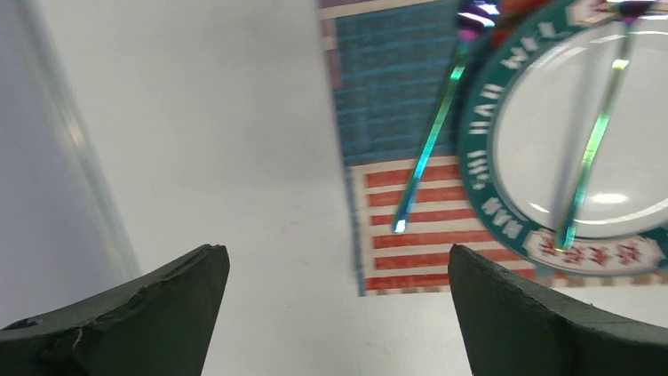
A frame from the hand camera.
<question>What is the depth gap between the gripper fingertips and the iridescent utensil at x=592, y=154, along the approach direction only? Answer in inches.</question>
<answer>4.5</answer>
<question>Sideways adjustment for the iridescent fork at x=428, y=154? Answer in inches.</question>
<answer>right by 2.7</answer>
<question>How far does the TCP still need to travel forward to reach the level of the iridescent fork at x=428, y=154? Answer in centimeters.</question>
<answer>13.1</answer>
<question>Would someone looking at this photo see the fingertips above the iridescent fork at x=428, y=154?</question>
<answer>no</answer>
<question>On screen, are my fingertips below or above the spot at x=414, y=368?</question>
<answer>above</answer>
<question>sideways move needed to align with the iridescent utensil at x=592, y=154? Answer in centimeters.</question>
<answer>right by 17.7</answer>
